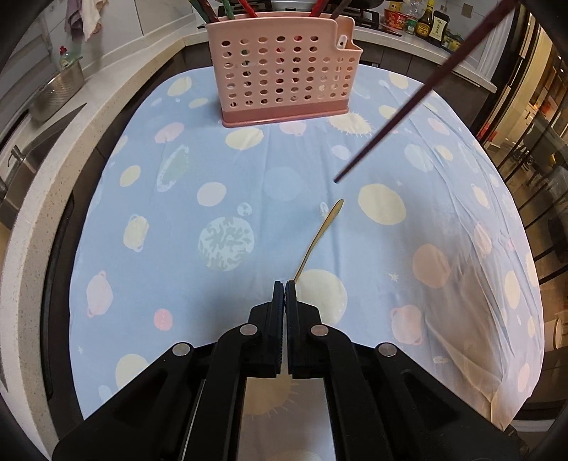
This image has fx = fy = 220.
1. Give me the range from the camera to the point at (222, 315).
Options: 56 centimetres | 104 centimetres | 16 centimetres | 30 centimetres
16 centimetres
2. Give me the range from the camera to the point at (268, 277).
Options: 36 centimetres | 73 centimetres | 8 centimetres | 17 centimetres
17 centimetres
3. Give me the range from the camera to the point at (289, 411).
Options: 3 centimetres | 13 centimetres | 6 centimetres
13 centimetres
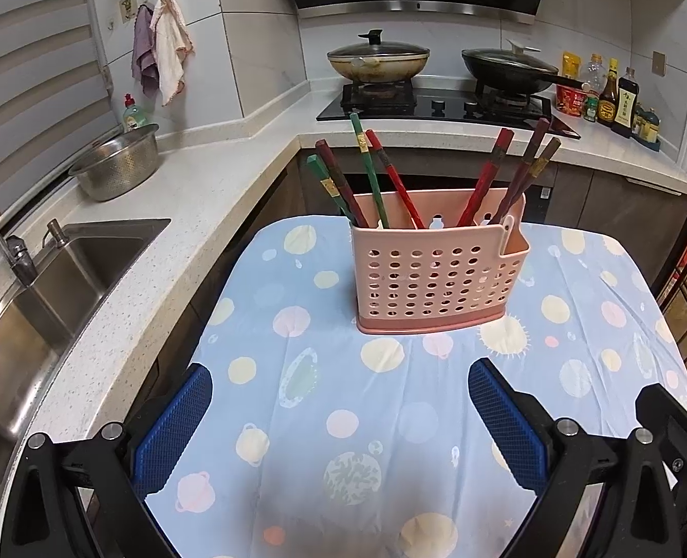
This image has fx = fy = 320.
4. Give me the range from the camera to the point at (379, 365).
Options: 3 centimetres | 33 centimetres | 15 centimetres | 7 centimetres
33 centimetres
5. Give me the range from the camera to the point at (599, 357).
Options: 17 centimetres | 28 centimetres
28 centimetres
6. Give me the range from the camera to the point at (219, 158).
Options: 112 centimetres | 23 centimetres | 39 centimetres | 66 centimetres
66 centimetres
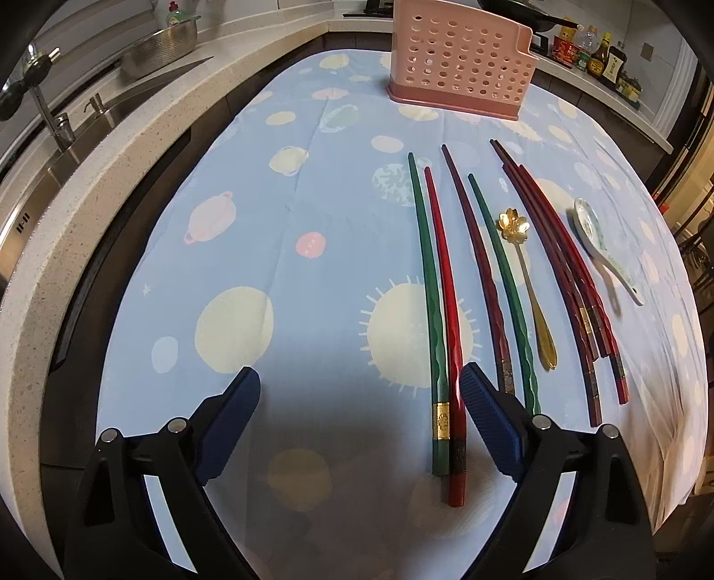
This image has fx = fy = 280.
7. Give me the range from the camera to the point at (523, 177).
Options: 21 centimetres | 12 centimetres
21 centimetres
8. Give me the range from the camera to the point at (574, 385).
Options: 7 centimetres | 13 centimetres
13 centimetres
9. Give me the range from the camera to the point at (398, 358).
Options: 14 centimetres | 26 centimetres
14 centimetres
